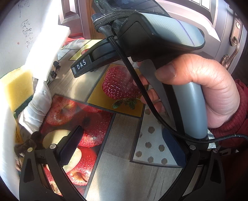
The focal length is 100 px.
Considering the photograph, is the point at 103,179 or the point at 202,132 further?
the point at 103,179

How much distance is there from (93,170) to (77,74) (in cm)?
11.9

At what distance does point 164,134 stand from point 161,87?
0.058m

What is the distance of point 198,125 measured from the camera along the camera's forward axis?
0.062 metres

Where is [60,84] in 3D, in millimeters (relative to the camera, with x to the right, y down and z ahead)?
(-126, -34, 163)

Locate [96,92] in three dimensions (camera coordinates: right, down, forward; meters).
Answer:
(-0.042, -0.015, 0.151)

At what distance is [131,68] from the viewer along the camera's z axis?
6.5cm

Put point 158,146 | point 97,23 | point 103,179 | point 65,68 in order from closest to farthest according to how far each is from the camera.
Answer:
point 97,23
point 103,179
point 158,146
point 65,68

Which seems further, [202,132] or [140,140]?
[140,140]

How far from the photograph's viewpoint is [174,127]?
8.4 cm

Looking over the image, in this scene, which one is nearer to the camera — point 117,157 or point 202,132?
point 202,132

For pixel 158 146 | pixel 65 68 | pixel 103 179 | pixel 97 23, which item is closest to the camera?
pixel 97 23

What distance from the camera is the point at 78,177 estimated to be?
0.080 metres

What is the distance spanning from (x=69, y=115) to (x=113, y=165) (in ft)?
0.306

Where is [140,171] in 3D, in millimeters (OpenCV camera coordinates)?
(21, 81, 89)

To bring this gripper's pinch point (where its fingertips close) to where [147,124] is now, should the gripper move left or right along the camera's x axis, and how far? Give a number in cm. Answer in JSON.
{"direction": "right", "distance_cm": 3.3}

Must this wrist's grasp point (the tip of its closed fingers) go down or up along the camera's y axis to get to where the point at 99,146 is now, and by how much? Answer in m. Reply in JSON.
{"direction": "down", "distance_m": 0.020}

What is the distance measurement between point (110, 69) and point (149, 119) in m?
0.123

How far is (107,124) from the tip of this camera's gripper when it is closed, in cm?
2.2

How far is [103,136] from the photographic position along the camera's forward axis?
113 millimetres

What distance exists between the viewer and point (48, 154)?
51 mm

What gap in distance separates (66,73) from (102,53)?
0.511ft

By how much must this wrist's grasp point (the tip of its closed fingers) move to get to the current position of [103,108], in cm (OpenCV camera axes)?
(-2.7, -2.5, 0.4)

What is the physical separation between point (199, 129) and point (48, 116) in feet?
0.661

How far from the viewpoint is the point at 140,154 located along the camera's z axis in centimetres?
10.1

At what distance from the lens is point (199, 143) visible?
0.060 metres

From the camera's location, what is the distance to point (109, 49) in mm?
69
